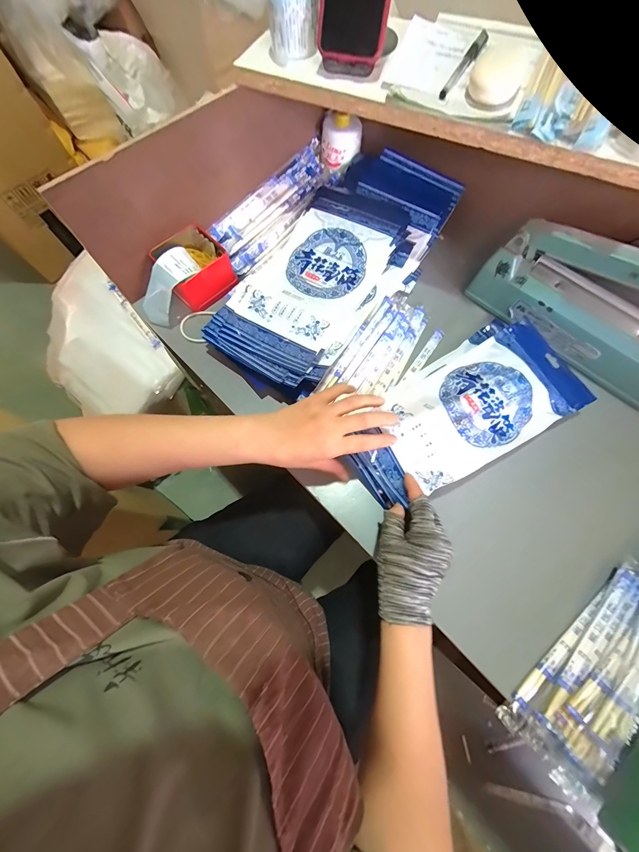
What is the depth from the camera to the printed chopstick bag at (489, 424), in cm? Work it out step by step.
Opposite edges: (361, 482), (564, 363)
Physical size across the line of sight ≈ 31.0 cm
Apparent size = √((564 − 361)² + (482 − 363)²) = 235 px
Focal length ≈ 310 px
Distance = focal length × physical size ÷ apparent size = 310 × 31.0 ÷ 235 = 40.9 cm
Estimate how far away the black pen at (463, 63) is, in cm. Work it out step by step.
Opposite edges: (487, 32), (441, 100)
Physical size across the line of sight ≈ 10.2 cm
Apparent size = √((487 − 441)² + (100 − 32)²) = 82 px
Distance = focal length × physical size ÷ apparent size = 310 × 10.2 ÷ 82 = 38.6 cm
